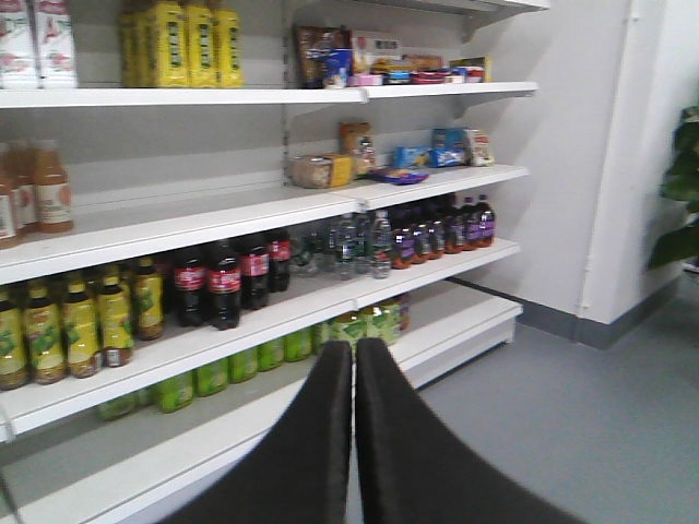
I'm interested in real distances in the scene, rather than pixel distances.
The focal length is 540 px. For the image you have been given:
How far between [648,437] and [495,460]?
502 millimetres

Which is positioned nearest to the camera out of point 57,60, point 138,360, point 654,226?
point 57,60

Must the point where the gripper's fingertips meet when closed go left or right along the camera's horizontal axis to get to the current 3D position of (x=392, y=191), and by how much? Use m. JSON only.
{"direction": "right", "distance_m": 0.135}

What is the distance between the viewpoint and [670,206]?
7.601 feet

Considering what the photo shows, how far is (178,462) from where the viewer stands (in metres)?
1.285

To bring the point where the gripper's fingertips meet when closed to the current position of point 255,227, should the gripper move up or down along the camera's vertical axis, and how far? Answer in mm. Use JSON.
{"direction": "up", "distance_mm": 71}

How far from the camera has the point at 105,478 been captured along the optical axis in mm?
1229

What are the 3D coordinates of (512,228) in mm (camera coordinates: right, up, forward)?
(734, 72, 2399)

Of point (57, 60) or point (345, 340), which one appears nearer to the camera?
point (57, 60)

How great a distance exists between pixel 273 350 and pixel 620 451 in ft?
3.474

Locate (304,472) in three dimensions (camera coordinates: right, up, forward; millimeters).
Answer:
(-5, -29, 69)

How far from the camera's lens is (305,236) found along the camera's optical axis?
1.755 meters

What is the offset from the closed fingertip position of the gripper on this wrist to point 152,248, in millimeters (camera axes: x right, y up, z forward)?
(-399, 23, 995)

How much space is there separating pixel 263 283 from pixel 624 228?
4.586 feet

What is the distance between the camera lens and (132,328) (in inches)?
51.14

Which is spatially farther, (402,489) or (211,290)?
(211,290)

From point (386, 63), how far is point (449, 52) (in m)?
0.520

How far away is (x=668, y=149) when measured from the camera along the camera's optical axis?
2140mm

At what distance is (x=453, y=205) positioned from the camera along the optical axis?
6.633ft

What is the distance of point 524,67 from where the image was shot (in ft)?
7.267

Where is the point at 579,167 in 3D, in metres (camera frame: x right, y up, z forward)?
(0.909, 0.304, 2.127)

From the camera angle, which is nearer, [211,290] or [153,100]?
[153,100]

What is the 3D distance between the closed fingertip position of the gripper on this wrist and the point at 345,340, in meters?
1.577

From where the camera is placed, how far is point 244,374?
1592mm

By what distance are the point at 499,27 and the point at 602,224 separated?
2.980 feet

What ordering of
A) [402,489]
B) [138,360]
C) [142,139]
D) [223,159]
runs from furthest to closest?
[223,159] > [142,139] > [138,360] > [402,489]

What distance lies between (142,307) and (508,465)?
1.070 metres
